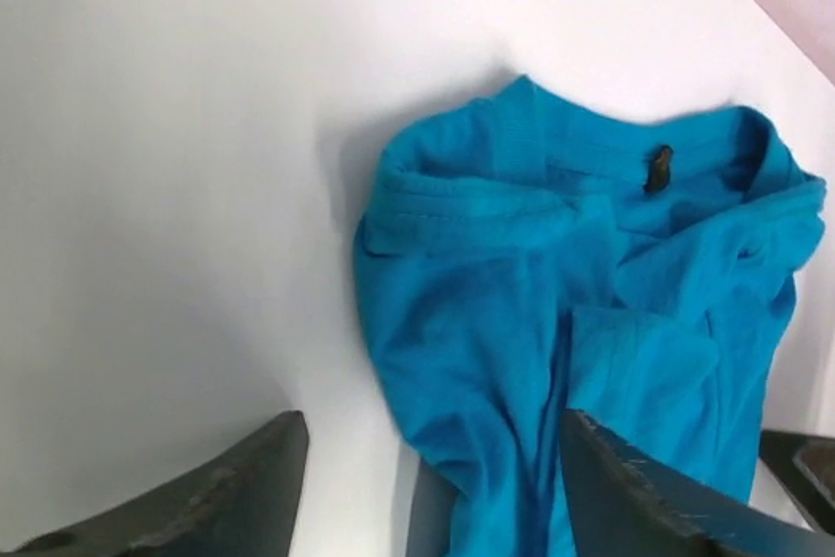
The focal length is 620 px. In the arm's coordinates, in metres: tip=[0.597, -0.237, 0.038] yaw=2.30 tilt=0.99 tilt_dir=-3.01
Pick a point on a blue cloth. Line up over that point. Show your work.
Blue cloth: at (532, 288)
Spot straight below the gripper: (370, 405)
Gap right in the image ≈ 0.048 m
Gap up in the image ≈ 0.032 m
Image right, in the arm's axes = (cos(yaw), sin(yaw)) = (cos(2.30), sin(2.30)) = (-0.666, 0.746)
Image up, in the arm's axes = (-sin(yaw), cos(yaw)) = (-0.746, -0.666)
Move = gap right * image right + gap up * image up = 0.048 * (-0.666, 0.746) + 0.032 * (-0.746, -0.666) = (-0.056, 0.014) m
Goal = tip + move = (0.597, -0.237) + (-0.056, 0.014) = (0.541, -0.223) m
Length of the move = sqrt((-0.056)^2 + 0.014^2) = 0.058 m
Already lined up (within 0.02 m)? 0.058 >= 0.02, so no
